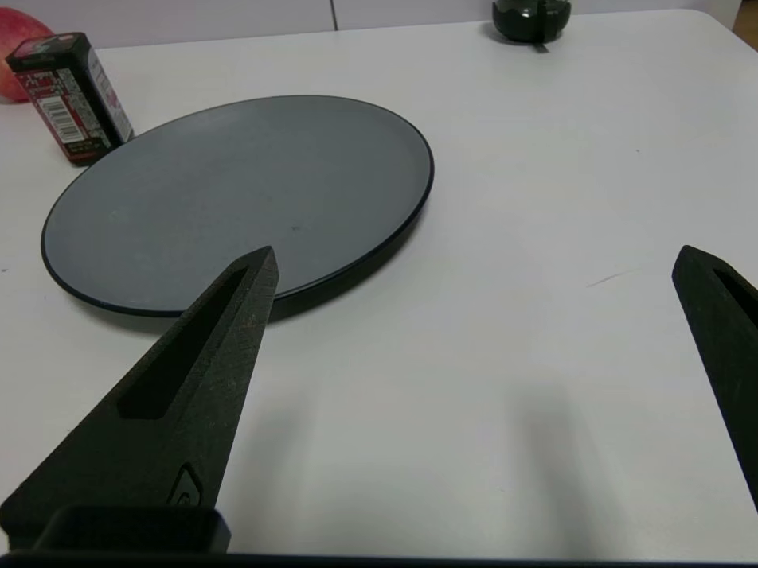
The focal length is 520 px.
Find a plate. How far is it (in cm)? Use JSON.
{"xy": [235, 195], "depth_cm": 33.9}
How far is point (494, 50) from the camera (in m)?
0.519
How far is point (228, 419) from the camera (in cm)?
10.5
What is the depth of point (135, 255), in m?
0.294
